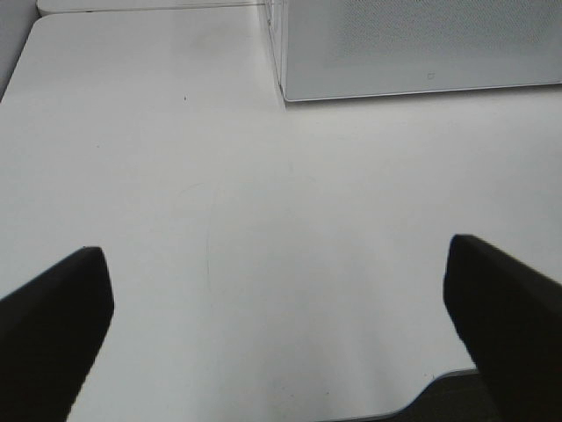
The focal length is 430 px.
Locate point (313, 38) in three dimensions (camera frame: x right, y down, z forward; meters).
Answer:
(0.036, -0.162, 0.459)

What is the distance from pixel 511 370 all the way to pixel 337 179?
38.1 cm

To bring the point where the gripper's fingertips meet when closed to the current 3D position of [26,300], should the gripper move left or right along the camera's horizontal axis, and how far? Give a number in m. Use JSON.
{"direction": "left", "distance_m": 0.051}

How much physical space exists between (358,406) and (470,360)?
10.2 cm

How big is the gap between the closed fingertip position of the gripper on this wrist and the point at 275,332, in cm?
26.2

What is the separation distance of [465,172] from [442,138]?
0.055 m

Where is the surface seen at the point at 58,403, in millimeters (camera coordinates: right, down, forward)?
(-48, 46, 95)

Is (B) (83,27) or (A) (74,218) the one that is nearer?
(A) (74,218)

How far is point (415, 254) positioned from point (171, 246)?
0.770 ft

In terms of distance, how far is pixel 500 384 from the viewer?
0.327ft

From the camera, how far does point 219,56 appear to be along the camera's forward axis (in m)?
0.606

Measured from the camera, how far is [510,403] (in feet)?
0.315

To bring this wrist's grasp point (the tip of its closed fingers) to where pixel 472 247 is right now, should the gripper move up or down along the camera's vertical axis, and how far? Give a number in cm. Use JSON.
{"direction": "up", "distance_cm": 1.8}

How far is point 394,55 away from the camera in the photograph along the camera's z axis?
49.4 cm

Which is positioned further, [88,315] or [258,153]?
[258,153]

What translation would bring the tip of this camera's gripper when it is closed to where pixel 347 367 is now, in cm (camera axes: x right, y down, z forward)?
(5.5, 11.0, 23.1)

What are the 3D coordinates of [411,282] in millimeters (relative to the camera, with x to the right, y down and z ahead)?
(121, 83, 399)

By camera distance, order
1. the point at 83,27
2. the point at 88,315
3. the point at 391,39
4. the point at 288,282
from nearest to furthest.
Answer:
the point at 88,315 < the point at 288,282 < the point at 391,39 < the point at 83,27

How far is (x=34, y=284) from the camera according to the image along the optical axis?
0.315 ft

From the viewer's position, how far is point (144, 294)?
38.7cm

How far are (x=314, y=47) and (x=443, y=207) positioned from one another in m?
0.218

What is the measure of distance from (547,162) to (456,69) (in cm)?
14.8

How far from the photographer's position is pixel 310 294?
15.35 inches

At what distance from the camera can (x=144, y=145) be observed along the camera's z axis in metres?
0.500

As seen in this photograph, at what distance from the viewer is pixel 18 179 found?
464 mm

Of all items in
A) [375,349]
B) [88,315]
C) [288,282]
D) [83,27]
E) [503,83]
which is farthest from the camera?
[83,27]

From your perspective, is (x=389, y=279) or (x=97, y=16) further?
(x=97, y=16)
